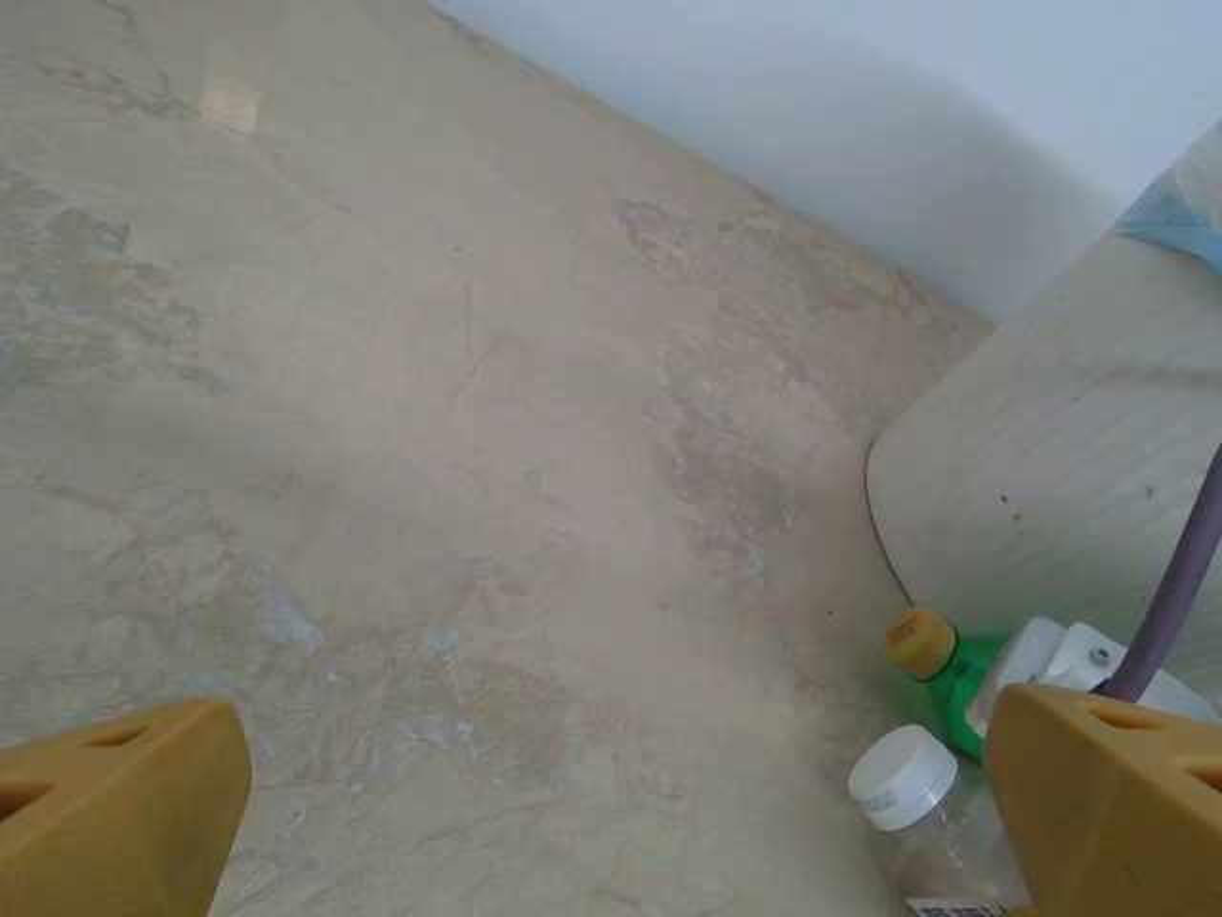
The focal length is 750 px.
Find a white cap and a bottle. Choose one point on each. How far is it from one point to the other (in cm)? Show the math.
White cap: at (902, 778), depth ≈ 28.2 cm
Bottle: at (944, 851), depth ≈ 28.5 cm
Offset across the image ≈ 3.4 cm
Depth offset = 28.5 - 28.2 = 0.3 cm
Straight-line distance = √(offset across the image² + depth offset²) = √(3.4² + 0.3²) = 3.4 cm
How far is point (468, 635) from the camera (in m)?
0.274
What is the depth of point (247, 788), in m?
0.096
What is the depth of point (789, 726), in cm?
32.6
